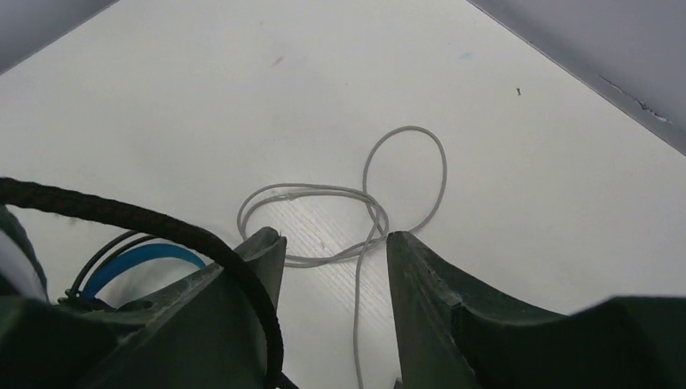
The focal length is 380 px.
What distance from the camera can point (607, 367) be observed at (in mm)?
36

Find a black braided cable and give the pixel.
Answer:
[146,218]

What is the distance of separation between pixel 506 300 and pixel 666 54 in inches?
19.92

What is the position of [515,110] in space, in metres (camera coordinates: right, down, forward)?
(0.222, -0.108, 0.491)

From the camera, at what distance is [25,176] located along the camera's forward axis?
0.488 meters

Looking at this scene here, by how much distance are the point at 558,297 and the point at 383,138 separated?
0.267m

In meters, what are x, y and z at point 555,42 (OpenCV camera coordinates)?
(0.291, -0.208, 0.517)

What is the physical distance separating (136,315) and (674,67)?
22.38 inches

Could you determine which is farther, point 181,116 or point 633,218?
point 181,116

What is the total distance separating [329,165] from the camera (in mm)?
476

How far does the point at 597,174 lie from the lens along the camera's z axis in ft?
1.502

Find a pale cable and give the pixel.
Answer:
(358,199)

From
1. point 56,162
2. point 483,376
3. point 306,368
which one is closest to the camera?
point 483,376

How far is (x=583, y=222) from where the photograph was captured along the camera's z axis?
0.439 metres

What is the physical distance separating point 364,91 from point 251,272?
0.442m

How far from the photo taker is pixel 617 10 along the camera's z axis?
43.0 centimetres

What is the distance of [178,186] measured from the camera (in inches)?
18.67

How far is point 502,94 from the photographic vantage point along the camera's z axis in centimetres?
50.0

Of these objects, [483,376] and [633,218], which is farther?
[633,218]
